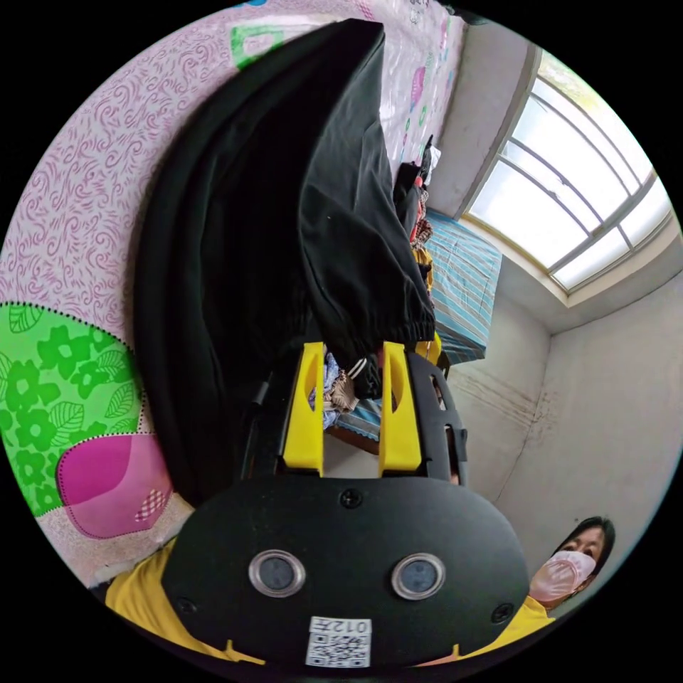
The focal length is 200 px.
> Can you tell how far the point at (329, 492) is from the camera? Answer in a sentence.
The z-distance from the camera to the point at (329, 492) is 4.7 cm.
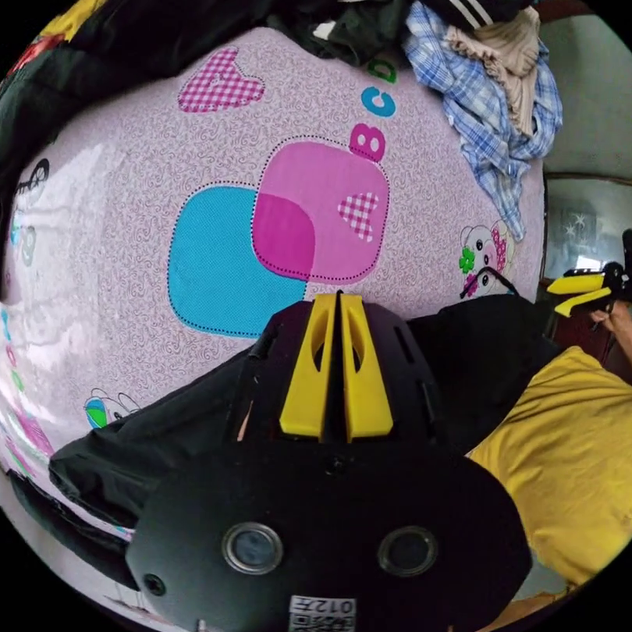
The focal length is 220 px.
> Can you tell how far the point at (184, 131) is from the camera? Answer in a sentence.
The z-distance from the camera to the point at (184, 131) is 15.3 cm.
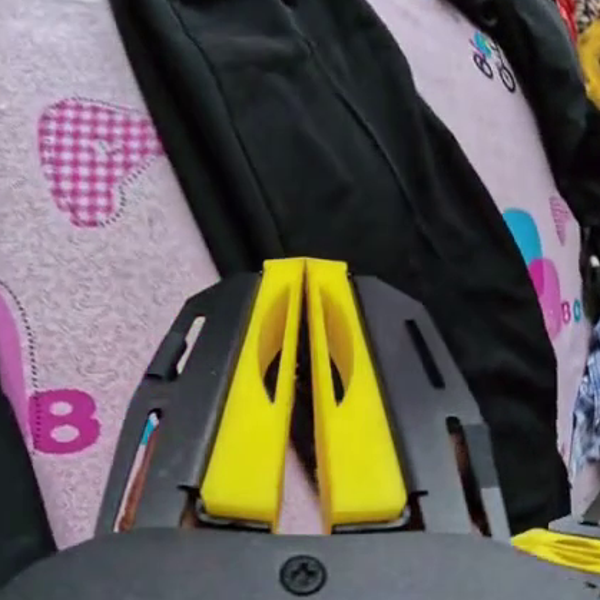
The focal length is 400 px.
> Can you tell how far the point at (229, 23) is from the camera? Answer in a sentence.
The z-distance from the camera to the point at (229, 23) is 29.6 cm.
